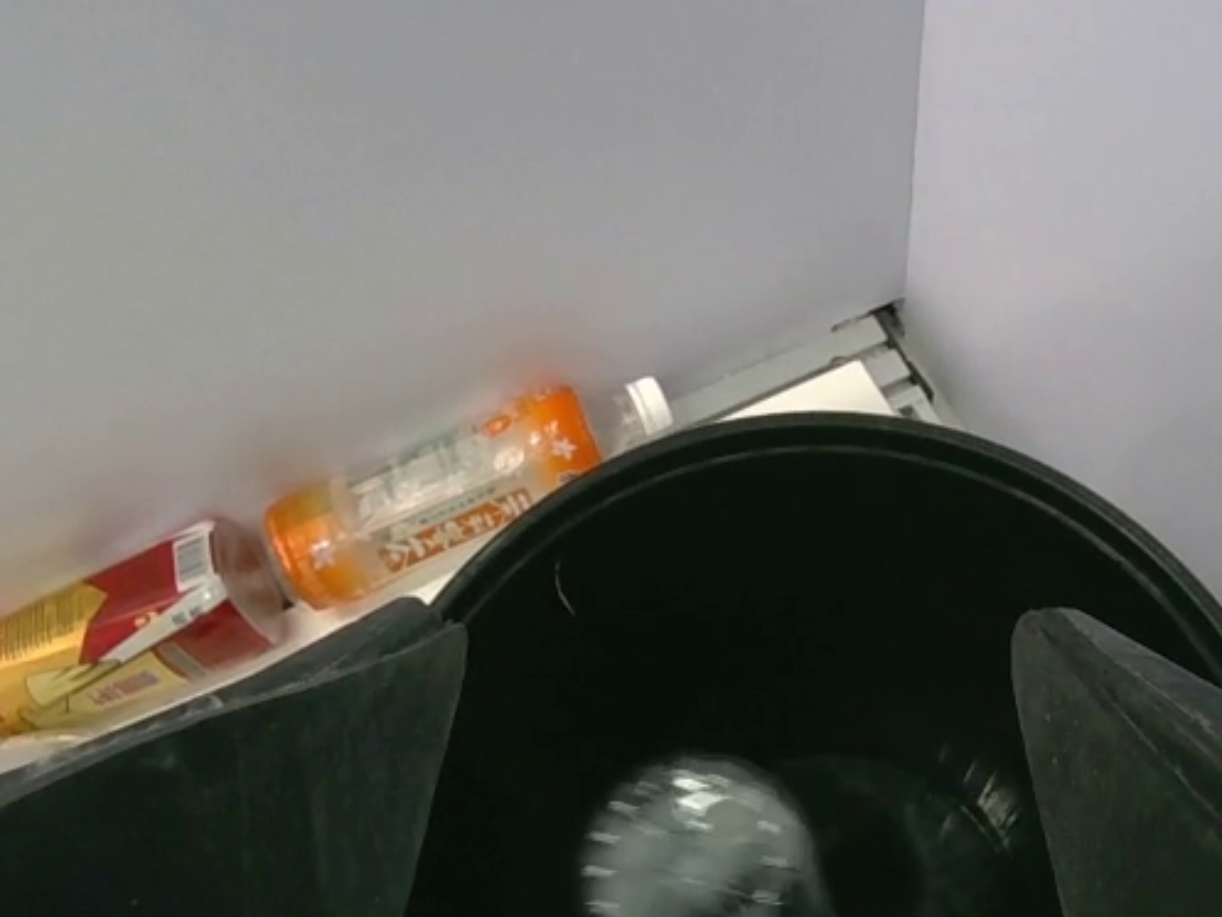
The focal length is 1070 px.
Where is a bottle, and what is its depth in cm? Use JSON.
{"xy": [362, 532], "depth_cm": 54.4}
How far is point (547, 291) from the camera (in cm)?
53.2
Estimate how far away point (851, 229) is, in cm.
59.8
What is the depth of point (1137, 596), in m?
0.28
